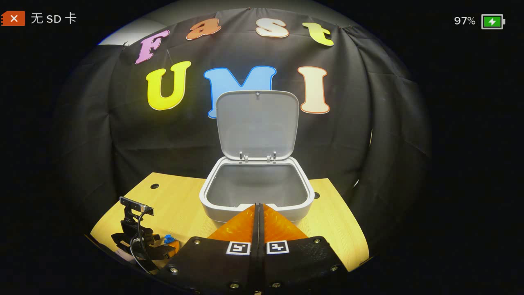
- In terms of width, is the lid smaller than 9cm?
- No.
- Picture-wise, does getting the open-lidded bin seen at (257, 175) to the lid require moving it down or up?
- Up.
